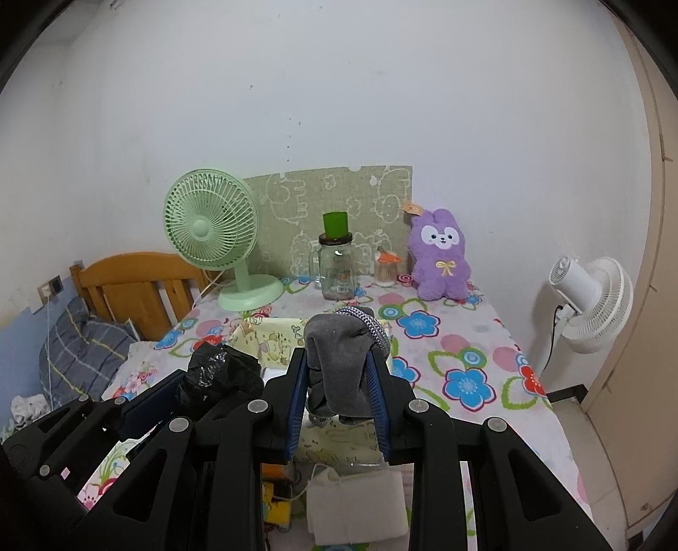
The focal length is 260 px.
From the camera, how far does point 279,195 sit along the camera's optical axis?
0.620m

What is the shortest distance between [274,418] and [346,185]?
600 millimetres

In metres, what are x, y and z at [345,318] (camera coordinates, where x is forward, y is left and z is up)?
(0.122, -0.004, -0.013)

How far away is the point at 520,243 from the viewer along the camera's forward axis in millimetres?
595

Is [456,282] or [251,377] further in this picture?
[456,282]

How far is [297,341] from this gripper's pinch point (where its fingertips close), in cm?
21.8

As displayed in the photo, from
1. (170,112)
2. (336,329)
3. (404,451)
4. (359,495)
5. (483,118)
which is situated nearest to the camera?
(404,451)

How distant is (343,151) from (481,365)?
533mm

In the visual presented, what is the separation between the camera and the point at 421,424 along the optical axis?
0.226 ft

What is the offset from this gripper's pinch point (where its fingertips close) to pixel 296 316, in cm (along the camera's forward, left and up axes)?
(39.9, 8.4, -1.6)

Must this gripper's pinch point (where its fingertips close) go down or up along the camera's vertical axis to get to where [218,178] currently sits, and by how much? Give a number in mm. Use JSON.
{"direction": "up", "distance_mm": 238}

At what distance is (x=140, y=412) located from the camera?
3.32 inches

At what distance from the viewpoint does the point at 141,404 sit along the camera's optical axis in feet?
0.283

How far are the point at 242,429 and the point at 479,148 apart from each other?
2.304ft

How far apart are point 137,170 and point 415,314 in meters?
0.911

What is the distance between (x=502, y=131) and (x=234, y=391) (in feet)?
2.439

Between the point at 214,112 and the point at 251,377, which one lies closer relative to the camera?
the point at 251,377

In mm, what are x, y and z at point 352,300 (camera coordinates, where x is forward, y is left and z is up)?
(564, -34, -22)

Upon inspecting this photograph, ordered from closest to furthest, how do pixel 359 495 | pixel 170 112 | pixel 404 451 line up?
pixel 404 451
pixel 359 495
pixel 170 112

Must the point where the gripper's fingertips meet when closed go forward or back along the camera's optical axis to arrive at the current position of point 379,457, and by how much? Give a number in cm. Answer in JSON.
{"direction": "forward", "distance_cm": 8.7}

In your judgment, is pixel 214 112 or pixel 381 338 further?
pixel 214 112

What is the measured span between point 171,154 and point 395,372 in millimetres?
795

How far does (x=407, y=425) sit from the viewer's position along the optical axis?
0.072 metres

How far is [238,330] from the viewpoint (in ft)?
1.045

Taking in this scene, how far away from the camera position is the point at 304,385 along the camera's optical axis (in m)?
0.099

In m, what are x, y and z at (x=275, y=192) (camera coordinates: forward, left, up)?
(0.618, 0.156, 0.248)

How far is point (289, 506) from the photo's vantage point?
17.5 centimetres
